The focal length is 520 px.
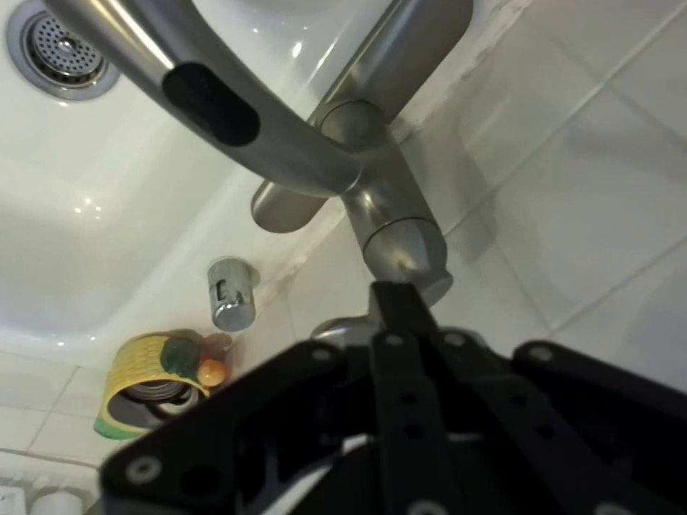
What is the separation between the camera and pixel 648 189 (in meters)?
0.290

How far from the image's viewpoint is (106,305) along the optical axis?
0.582m

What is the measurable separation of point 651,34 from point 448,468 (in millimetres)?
328

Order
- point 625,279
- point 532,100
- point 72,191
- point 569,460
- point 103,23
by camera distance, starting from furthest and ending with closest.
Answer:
point 72,191
point 532,100
point 625,279
point 103,23
point 569,460

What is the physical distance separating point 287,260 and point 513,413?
465mm

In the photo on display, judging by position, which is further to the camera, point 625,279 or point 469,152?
point 469,152

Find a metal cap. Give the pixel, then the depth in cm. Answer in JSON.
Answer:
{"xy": [232, 292], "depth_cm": 49.8}

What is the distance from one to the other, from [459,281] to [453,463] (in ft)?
0.979

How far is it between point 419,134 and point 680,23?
0.638 ft

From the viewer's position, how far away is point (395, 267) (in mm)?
312

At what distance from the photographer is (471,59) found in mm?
431

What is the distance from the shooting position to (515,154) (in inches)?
14.49

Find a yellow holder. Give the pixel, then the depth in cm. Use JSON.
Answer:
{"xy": [150, 386], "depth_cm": 58.6}

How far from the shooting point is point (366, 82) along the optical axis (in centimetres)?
41.9

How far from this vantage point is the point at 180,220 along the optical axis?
1.743 feet

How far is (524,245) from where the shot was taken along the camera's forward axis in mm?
339

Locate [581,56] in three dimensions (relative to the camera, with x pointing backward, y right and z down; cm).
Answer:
(-35.1, 15.2, -13.0)

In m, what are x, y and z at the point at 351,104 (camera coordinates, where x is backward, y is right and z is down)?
(-0.423, 0.006, -0.123)

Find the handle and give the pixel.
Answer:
(343,328)
